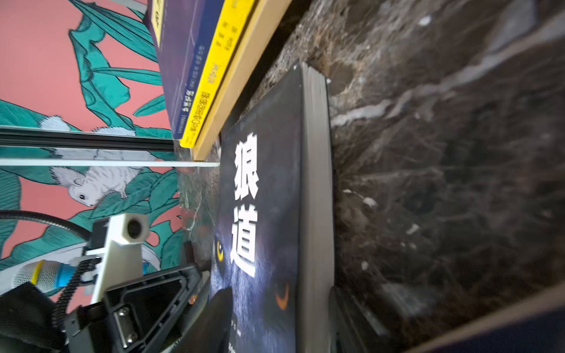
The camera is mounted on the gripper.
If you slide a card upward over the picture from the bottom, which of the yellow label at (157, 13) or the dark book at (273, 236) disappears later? the yellow label
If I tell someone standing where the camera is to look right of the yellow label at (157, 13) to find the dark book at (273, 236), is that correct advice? yes
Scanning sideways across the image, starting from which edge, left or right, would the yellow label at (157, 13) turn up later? right
